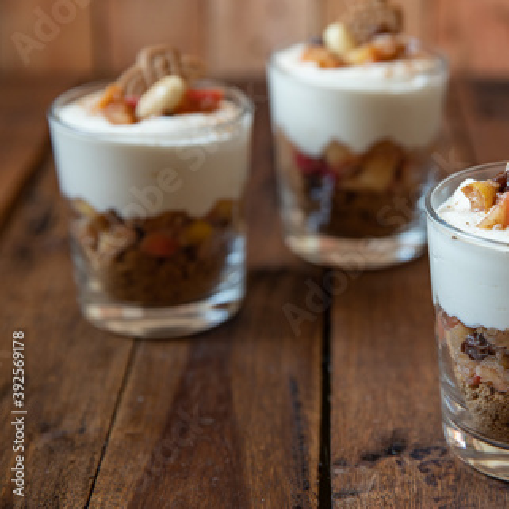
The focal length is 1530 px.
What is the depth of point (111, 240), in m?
0.60
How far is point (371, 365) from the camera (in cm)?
59.0
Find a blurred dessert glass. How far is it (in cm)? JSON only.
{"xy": [156, 195], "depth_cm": 58.9}
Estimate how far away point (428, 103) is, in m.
0.67
